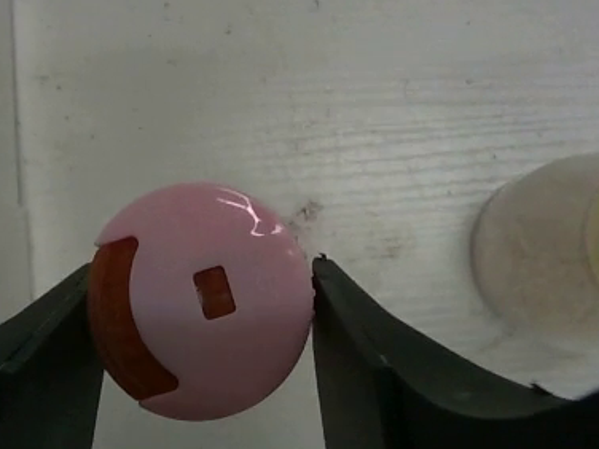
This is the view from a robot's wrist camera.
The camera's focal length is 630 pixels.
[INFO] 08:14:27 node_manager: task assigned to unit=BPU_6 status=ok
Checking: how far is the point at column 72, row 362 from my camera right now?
I'd say 10.8 cm.

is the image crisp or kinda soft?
It's soft and a bit blurry, with fine detail smeared.

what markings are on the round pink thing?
It has a small reddish-brown square near the middle and a curved reddish-brown band along its left edge.

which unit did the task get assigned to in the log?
BPU_6

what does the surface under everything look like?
It's a whitish, scuffed surface with faint parallel lines and small dark specks.

